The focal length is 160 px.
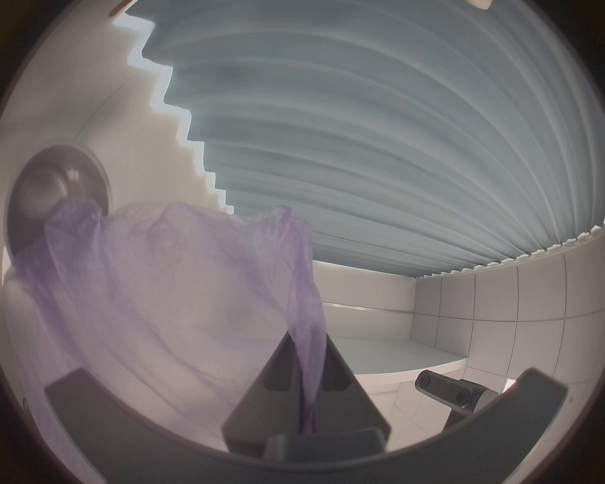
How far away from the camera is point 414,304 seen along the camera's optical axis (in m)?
2.19

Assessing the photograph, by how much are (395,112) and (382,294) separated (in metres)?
2.36

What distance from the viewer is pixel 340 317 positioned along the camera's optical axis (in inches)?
83.44

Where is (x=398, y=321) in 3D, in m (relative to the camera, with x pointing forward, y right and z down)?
(2.124, 1.482, 1.218)

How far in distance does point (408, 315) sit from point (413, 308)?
0.489 feet

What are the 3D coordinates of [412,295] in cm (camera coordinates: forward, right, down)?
(222.5, 176.3, 85.3)

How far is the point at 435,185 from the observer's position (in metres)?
0.54

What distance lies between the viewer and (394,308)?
7.114ft

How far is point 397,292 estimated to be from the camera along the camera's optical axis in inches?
87.56

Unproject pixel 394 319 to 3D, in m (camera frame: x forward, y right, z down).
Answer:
(2.130, 1.393, 1.175)

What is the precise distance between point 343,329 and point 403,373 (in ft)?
3.96

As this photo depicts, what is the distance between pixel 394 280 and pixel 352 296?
2.413 ft

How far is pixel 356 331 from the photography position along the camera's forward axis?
6.818 feet

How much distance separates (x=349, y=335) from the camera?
2061 mm

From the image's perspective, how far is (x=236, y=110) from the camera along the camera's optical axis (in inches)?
16.93

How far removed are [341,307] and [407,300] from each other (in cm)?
112.0

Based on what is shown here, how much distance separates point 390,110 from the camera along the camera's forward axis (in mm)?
359
